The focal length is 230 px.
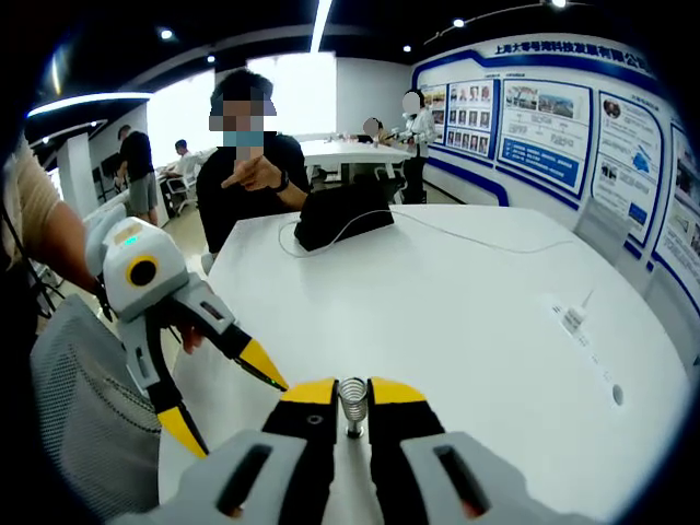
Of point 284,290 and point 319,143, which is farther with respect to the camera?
point 319,143

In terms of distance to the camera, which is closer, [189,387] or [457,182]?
[189,387]

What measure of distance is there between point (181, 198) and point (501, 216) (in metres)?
4.17

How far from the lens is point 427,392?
204 mm

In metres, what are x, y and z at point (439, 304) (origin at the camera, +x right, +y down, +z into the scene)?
(0.121, 0.048, 0.310)

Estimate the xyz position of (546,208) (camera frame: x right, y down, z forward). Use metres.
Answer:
(1.842, -0.598, 1.574)

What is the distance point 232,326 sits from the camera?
164 mm

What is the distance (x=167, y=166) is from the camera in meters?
2.61

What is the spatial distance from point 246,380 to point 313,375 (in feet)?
0.24

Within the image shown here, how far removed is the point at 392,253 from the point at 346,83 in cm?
424.5

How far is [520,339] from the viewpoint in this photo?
0.808 ft

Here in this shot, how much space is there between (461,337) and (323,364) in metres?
0.17

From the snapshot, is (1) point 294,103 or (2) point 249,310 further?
(1) point 294,103

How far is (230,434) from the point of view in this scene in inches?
6.12

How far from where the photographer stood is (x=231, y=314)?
6.67 inches

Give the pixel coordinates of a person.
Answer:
(249, 164)

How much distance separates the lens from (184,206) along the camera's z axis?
3281 mm

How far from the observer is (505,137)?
181.6 centimetres
